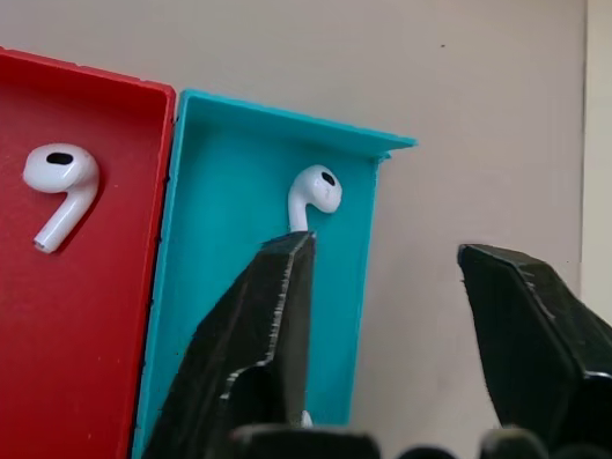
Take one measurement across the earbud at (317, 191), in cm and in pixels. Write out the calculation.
Physical size ≈ 2.0 cm
Edges: (288, 211), (337, 179)
Apparent size = √((337 - 288)² + (211 - 179)²) = 59 px
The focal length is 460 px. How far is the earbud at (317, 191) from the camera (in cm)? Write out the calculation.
Depth = focal length · physical size / apparent size = 460 · 2.0 / 59 = 15.6 cm
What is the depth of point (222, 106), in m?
0.129
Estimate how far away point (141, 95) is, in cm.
12.4
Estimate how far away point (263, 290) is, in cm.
7.2
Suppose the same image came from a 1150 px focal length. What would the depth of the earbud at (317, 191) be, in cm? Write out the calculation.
Depth = focal length · physical size / apparent size = 1150 · 2.0 / 59 = 39.0 cm
